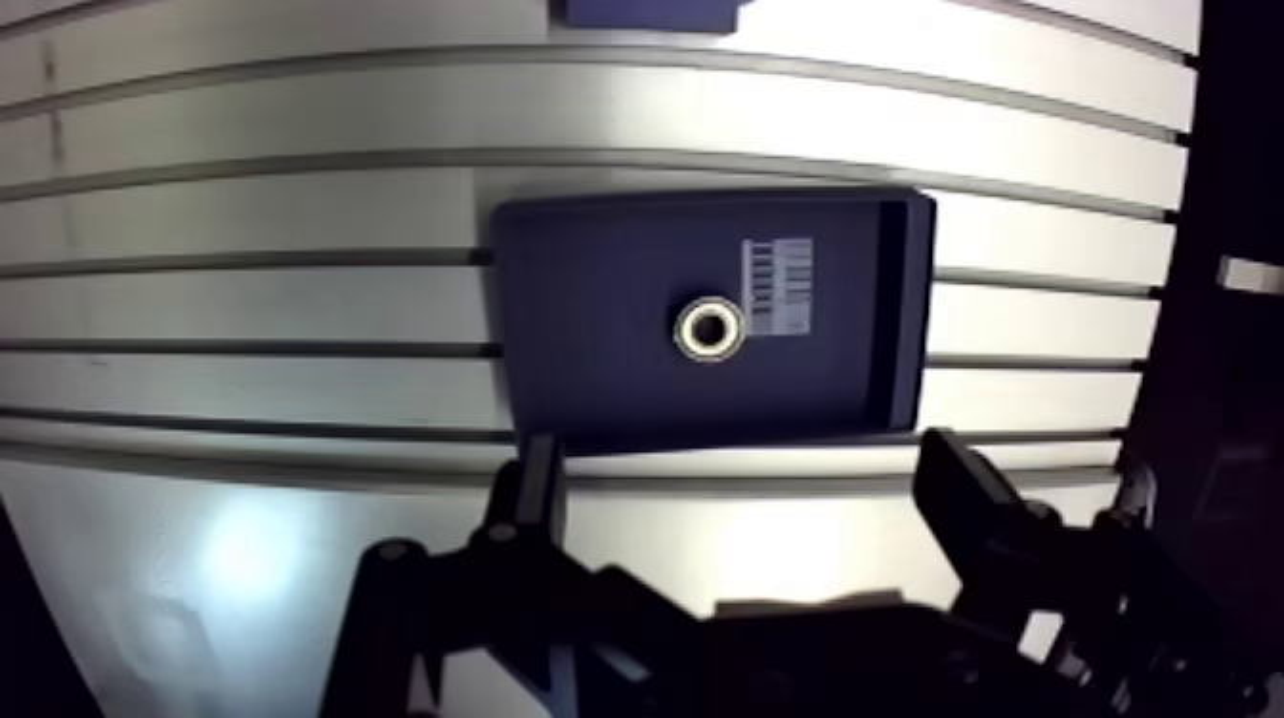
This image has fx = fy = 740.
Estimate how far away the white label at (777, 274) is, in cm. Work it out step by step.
Actual span ≈ 4.9 cm
Opposite edges: (777, 239), (777, 335)
Span in pixels = 335 − 239 = 96 px
Depth = focal length × actual span ÷ span in pixels = 740 × 4.9 ÷ 96 = 37.8 cm
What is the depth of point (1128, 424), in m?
0.409
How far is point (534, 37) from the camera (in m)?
0.315
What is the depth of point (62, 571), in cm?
42.0
